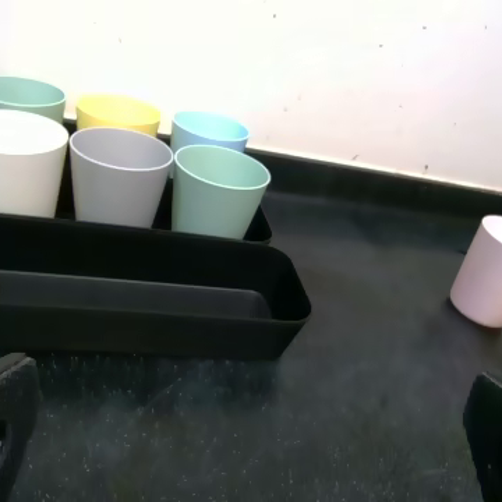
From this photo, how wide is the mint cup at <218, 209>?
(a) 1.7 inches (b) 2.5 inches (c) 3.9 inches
b
